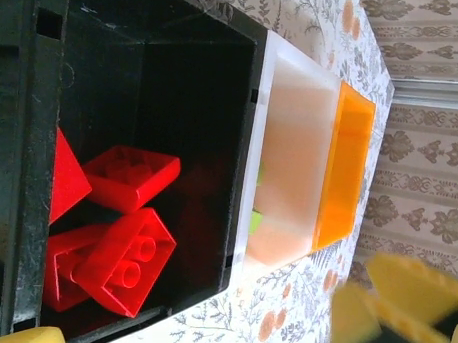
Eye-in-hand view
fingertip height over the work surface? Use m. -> 0.149 meters
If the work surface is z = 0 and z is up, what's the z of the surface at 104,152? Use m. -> 0.000 meters
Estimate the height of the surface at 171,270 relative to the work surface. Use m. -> 0.044 meters
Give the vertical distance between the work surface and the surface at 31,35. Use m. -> 0.079 meters
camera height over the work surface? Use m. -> 0.186 meters
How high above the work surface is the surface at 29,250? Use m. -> 0.079 meters
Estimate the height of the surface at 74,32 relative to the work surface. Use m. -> 0.000 meters
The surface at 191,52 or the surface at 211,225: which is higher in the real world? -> The surface at 211,225
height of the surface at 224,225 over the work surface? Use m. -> 0.075 meters
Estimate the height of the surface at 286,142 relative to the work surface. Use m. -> 0.046 meters
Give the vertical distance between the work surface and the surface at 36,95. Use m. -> 0.079 meters
